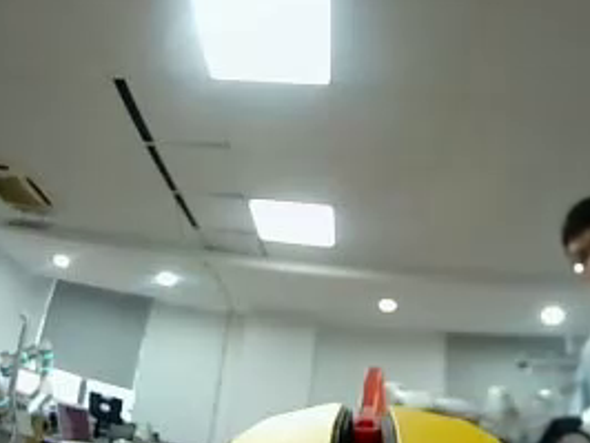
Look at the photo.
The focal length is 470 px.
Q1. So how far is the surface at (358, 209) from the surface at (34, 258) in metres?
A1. about 4.22 metres

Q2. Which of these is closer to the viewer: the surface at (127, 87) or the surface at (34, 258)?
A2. the surface at (127, 87)

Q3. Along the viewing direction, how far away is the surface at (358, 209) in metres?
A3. about 3.25 metres

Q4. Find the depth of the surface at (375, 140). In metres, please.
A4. about 2.55 metres

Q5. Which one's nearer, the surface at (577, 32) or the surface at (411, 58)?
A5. the surface at (577, 32)

